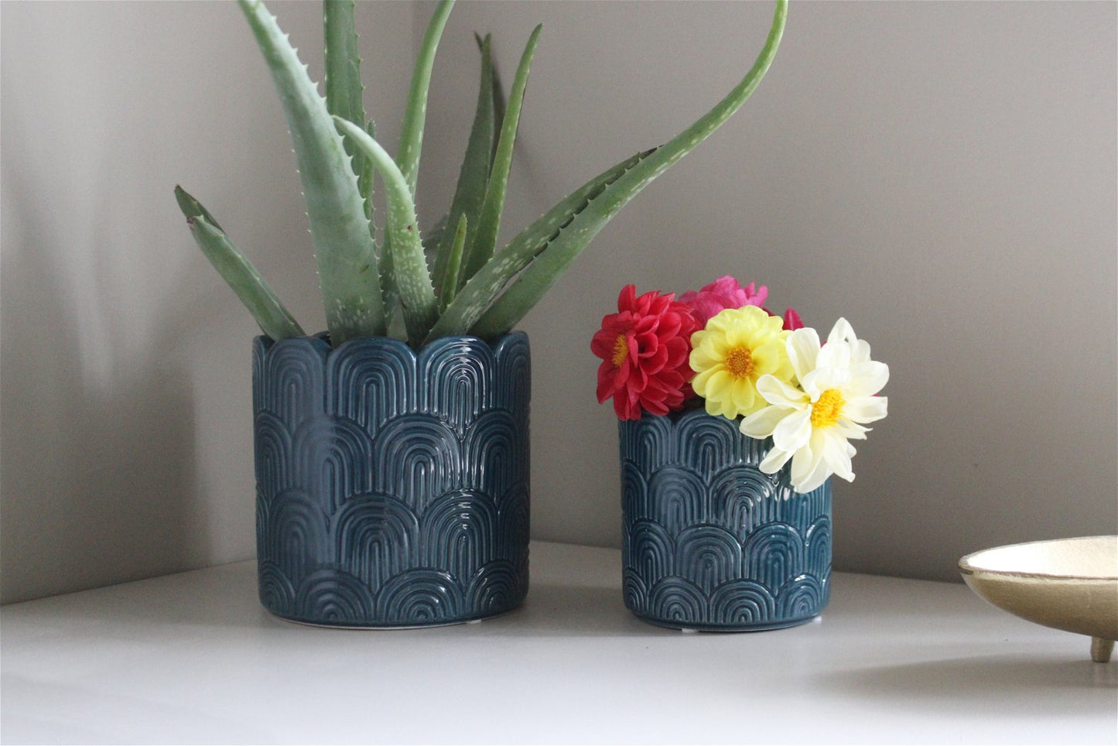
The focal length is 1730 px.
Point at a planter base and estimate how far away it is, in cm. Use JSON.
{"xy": [391, 625], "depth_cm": 94.2}
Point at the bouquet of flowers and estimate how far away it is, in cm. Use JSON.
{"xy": [745, 373], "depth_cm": 90.3}
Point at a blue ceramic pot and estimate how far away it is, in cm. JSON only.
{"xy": [391, 480], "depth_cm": 93.1}
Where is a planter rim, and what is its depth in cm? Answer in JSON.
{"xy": [389, 342], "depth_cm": 92.9}
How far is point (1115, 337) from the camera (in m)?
0.990
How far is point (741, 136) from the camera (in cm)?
111.3
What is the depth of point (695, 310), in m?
0.948
